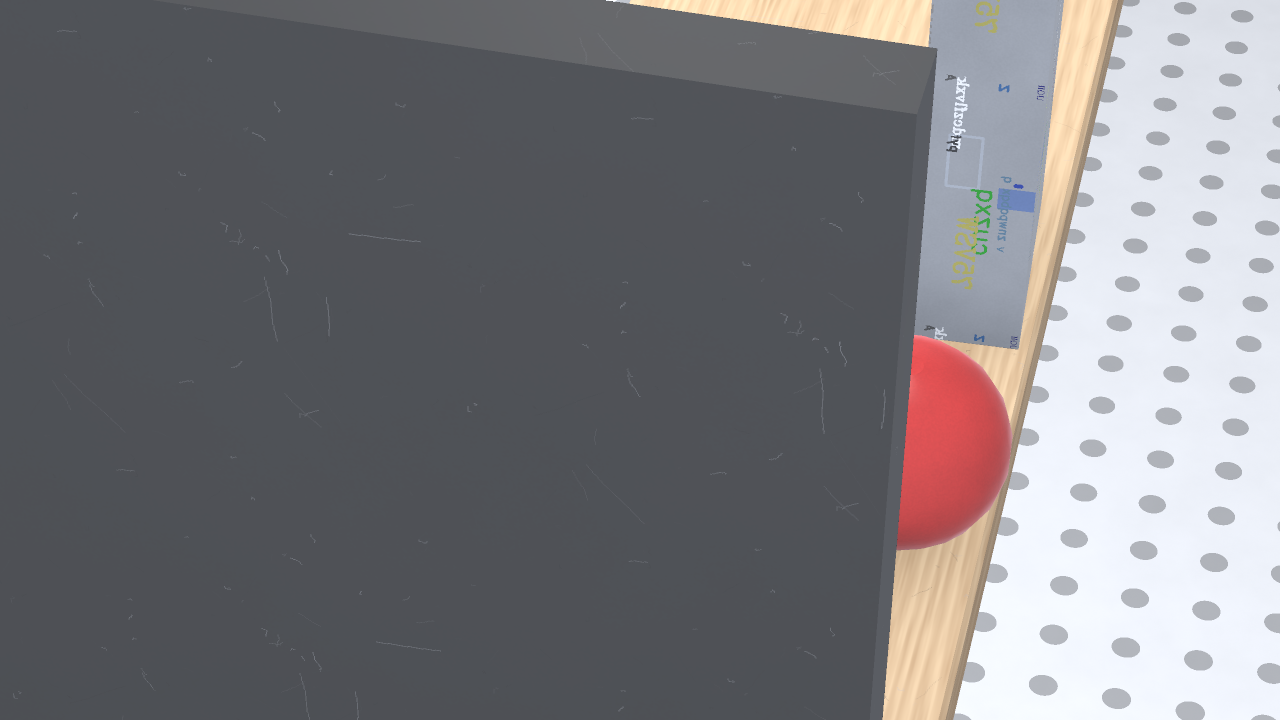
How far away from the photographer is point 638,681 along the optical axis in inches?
24.93

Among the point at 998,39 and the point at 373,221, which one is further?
the point at 998,39

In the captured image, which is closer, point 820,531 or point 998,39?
point 820,531

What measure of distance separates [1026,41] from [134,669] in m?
0.466

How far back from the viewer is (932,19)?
3.398 feet

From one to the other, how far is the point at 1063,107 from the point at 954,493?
277 millimetres

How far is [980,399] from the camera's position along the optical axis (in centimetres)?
100.8

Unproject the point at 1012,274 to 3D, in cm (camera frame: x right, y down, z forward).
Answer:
(13.0, -3.0, 109.7)

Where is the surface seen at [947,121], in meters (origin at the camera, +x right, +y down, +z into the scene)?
(0.103, -0.080, 1.061)

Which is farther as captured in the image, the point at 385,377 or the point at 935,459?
the point at 935,459

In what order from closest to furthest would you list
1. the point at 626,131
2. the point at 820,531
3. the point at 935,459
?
the point at 626,131, the point at 820,531, the point at 935,459

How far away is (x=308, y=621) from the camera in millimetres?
646

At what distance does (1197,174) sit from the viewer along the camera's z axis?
101.63 inches

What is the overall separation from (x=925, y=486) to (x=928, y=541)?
0.084 ft

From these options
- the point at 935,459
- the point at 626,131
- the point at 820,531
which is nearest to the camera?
the point at 626,131

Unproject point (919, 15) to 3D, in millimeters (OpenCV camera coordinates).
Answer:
(113, -140, 1279)

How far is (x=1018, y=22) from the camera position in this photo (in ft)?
3.380

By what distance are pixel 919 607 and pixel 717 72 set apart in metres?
0.504

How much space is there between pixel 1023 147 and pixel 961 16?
55 mm

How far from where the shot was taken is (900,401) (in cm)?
58.1

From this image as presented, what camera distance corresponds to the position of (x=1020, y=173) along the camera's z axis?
1068 millimetres

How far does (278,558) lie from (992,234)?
49.8cm

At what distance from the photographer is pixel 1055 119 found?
4.019 ft
